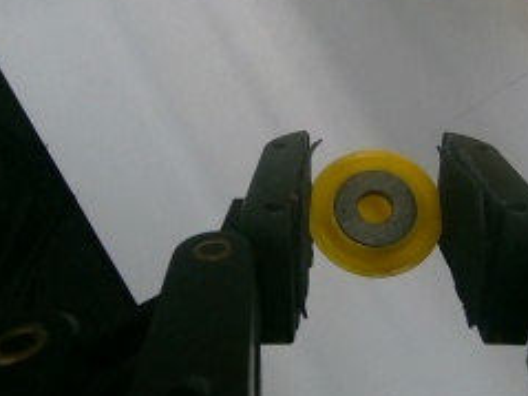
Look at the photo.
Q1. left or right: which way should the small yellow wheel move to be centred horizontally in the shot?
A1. left

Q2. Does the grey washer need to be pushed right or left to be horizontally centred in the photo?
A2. left

